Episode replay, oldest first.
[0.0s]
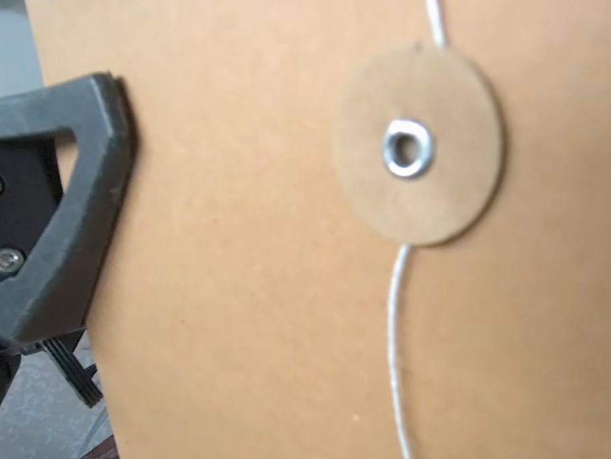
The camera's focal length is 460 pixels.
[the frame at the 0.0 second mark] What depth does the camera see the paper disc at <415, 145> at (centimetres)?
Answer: 6.4
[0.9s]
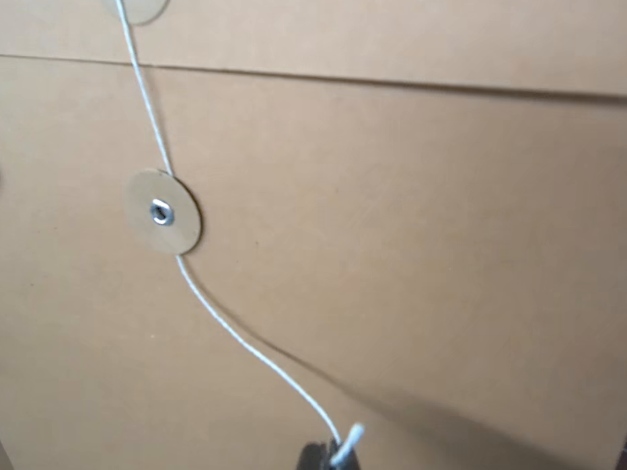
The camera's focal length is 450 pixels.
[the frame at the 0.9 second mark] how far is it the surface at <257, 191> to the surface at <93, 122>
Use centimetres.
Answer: 5.2
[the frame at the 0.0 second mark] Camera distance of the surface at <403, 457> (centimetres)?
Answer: 7.6
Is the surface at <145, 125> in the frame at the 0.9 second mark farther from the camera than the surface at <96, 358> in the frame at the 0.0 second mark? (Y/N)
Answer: N
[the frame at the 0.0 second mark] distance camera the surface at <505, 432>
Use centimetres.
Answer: 6.3
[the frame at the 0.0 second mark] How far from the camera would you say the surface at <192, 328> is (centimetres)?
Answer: 10.8
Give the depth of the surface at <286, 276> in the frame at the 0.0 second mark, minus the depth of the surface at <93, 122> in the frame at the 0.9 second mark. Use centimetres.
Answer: -3.9
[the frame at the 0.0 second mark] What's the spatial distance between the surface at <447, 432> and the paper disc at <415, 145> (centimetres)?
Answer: 4.2
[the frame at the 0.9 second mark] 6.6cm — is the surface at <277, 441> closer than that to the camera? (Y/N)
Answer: N
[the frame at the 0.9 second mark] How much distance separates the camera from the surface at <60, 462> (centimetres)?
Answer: 21.1
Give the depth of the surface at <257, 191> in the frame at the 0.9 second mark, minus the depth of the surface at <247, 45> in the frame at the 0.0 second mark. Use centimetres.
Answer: 3.0
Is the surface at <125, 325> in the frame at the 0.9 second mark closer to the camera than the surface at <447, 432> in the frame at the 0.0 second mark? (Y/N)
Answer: N
